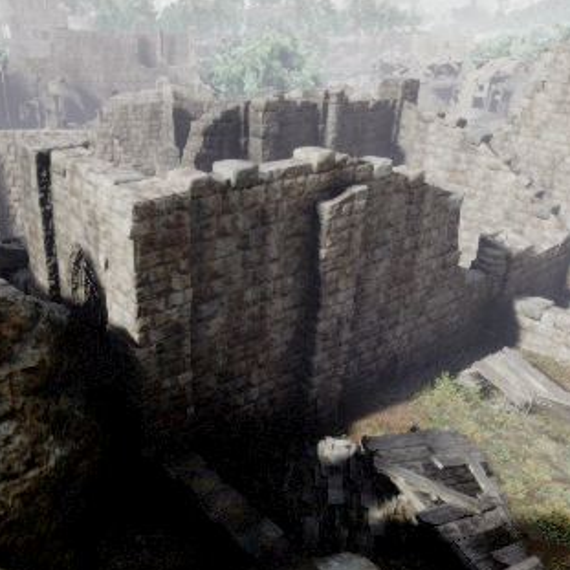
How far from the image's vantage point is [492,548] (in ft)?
40.2

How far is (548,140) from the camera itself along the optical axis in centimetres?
2964

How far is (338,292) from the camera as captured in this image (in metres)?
15.1

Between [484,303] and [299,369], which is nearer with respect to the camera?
[299,369]

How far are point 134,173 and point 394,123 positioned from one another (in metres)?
20.1

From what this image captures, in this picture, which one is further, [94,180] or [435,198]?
[435,198]

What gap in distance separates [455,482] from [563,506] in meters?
2.59

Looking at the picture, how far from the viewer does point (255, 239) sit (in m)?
13.1

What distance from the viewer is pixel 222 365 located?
45.3 ft

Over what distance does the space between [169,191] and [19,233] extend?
23.8 m

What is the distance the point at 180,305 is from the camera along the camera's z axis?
11.9 m

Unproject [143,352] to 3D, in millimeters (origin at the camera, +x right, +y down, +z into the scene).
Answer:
(-2912, 1392, 11613)

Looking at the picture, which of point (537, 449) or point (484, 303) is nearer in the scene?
point (537, 449)

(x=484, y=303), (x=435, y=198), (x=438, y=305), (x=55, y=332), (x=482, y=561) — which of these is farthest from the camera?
(x=484, y=303)

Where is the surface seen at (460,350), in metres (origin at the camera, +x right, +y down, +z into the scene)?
(6.06, 2.39, 21.54)

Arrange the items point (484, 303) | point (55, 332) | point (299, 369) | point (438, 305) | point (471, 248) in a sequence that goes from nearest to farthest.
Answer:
point (55, 332), point (299, 369), point (438, 305), point (484, 303), point (471, 248)

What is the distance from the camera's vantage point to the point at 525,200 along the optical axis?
84.6 ft

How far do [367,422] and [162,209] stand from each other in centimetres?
940

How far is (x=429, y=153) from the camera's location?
28.6 meters

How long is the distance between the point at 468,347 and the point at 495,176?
338 inches

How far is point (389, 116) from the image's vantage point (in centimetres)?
2923

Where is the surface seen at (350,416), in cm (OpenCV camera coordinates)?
(183, 388, 1725)

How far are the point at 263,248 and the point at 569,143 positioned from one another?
2112 cm
